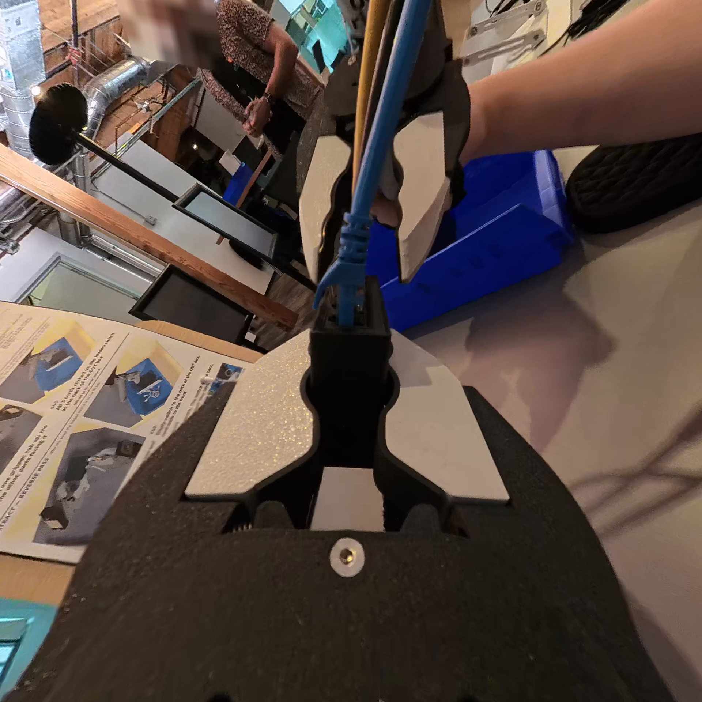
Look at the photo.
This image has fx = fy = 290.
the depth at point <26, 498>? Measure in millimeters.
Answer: Approx. 327 mm.
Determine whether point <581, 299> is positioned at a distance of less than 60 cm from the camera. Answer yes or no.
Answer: Yes.
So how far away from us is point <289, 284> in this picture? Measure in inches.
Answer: Approx. 177.2 in.
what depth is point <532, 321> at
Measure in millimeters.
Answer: Approx. 307 mm.
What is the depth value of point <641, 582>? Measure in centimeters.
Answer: Approx. 17.5 cm.
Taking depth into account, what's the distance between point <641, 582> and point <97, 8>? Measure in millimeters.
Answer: Approx. 5521 mm.
